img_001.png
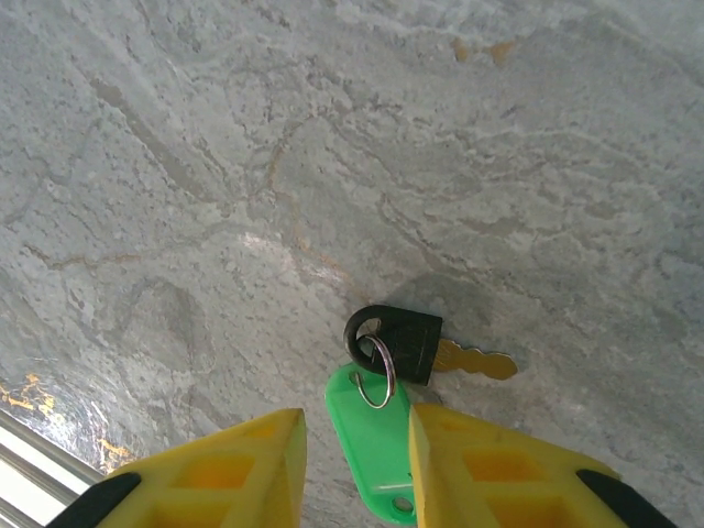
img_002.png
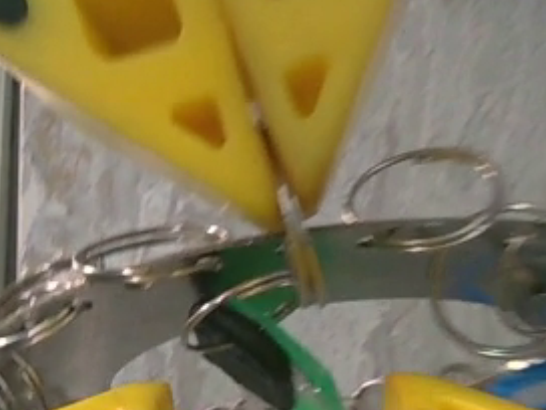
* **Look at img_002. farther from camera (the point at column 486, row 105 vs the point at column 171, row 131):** The point at column 486, row 105
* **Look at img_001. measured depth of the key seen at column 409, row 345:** 102mm
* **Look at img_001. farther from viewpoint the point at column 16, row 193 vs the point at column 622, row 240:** The point at column 16, row 193
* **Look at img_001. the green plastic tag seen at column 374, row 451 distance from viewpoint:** 113mm
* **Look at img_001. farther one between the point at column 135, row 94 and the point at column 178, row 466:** The point at column 135, row 94
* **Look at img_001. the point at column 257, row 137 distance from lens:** 105mm
